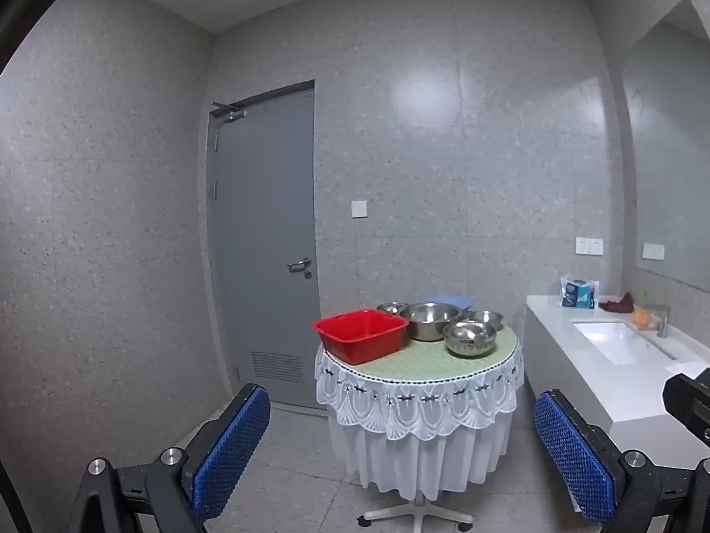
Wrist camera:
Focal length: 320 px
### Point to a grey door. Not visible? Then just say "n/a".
<264, 248>

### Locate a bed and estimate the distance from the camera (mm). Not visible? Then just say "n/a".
n/a

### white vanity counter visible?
Yes.

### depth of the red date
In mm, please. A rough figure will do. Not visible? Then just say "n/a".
n/a

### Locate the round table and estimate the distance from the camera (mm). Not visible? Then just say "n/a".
<400, 366>, 789 millimetres

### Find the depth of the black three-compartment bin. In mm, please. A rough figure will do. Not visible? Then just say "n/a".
n/a

